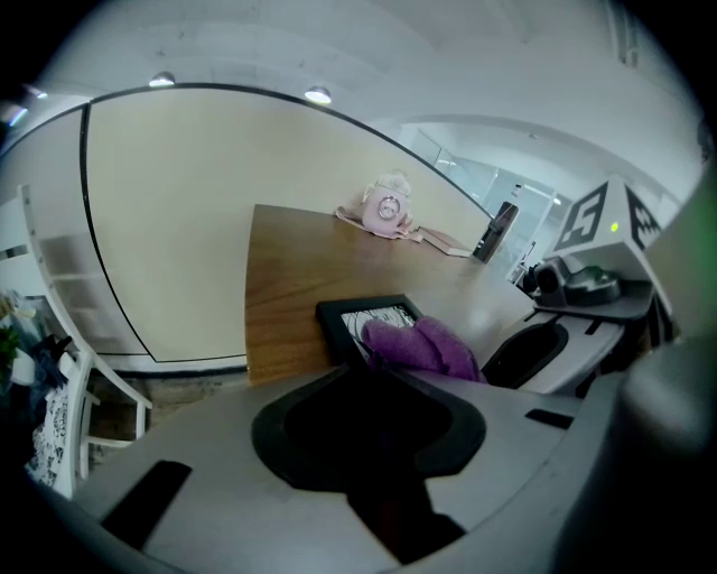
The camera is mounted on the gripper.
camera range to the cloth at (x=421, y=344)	10 cm.
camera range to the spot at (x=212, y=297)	43 cm.
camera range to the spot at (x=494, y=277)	59 cm.
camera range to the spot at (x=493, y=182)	273 cm.
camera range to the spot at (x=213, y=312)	46 cm.
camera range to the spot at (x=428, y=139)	297 cm.
